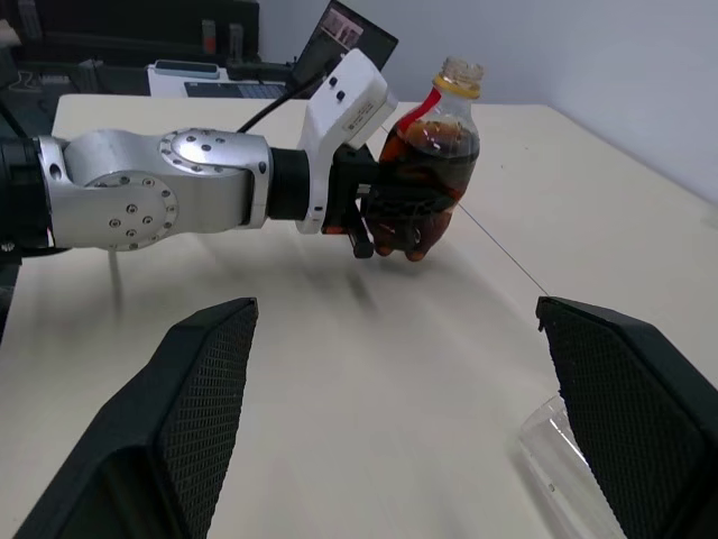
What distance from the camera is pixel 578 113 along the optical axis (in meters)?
0.726

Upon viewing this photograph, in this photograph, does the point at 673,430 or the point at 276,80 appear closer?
the point at 673,430

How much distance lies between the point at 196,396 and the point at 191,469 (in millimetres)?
10

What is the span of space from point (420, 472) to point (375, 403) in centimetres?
4.6

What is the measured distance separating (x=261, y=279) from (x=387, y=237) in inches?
3.89

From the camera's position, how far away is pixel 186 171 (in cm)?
24.2

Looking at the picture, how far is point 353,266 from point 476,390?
13.3 cm

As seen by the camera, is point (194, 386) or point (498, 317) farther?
point (498, 317)

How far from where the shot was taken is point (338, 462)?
23.4 cm

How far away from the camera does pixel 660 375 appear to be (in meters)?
0.065

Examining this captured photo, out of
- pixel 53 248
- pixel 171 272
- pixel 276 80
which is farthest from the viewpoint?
pixel 276 80

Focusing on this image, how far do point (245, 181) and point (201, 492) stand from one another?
0.216 meters

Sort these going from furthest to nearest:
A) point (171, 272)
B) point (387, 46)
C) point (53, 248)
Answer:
point (387, 46), point (171, 272), point (53, 248)

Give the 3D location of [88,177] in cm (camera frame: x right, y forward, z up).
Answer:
(-13.3, 22.1, 4.7)

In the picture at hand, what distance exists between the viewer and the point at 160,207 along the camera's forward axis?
24.4 centimetres

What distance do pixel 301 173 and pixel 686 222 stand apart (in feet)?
1.656

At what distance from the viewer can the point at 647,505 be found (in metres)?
0.066

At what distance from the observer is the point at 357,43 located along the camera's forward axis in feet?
2.859

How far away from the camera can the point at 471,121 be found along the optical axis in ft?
1.011

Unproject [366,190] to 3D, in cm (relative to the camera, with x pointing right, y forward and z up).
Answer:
(0.9, 29.5, 5.3)

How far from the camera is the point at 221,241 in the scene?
1.149 feet

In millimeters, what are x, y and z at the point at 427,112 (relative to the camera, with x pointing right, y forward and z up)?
(51, 297, 106)
